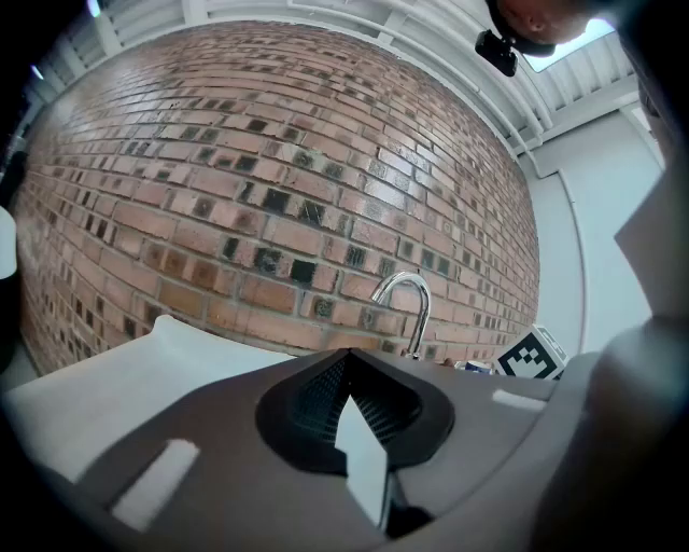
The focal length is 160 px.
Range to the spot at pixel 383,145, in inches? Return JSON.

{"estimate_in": 15.3}

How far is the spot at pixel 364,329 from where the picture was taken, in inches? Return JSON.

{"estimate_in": 13.7}

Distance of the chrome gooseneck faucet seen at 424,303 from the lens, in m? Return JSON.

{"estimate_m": 0.307}

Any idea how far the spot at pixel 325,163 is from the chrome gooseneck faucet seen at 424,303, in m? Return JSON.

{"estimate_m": 0.383}

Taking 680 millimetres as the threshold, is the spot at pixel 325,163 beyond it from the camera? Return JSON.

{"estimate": false}

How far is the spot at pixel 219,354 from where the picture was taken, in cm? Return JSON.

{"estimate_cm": 24.0}

